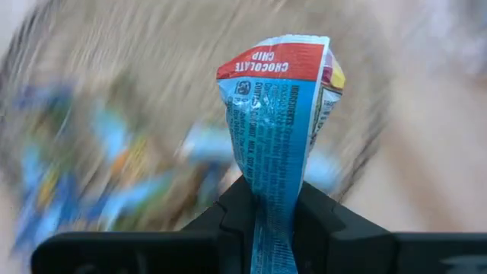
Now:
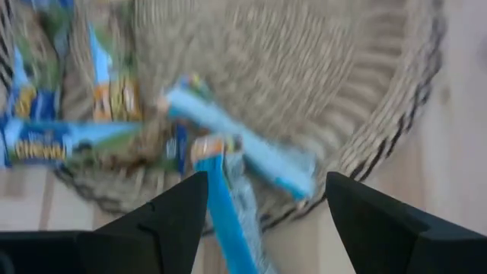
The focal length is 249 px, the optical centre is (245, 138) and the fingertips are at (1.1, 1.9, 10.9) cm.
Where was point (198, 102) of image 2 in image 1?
[214, 139]
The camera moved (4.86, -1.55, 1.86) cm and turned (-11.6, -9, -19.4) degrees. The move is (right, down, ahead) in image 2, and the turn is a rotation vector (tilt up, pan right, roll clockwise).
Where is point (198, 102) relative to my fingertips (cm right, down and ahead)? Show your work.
Match in image 1: (214, 139)
Lens distortion: small
Corrected for the turn = (214, 139) rotated by (11.6, 9, 19.4) degrees = (262, 85)
Disparity in x = 262 − 198 = 64 px
Pixels from centre = 262 − 245 = 17 px
Depth = (focal length × move right − pixels from centre × move ahead) / disparity = (249 × 4.86 − 17 × 1.86) / 64 = (1210.14 − 31.62) / 64 = 1178.52 / 64 = 18.4 cm
Right of the camera = (x − centre x) × depth / focal length = (198 − 245) × 18.4 / 249 = -3.5 cm
Down from the camera = (y − centre y) × depth / focal length = (102 − 138) × 18.4 / 249 = -2.7 cm
From the fingertips = (right, down, depth) − fingertips = (-3.5, -2.7, 18.4) − (1.1, 1.9, 10.9) = (-4.6, -4.6, 7.5) cm
Between the fingers? no
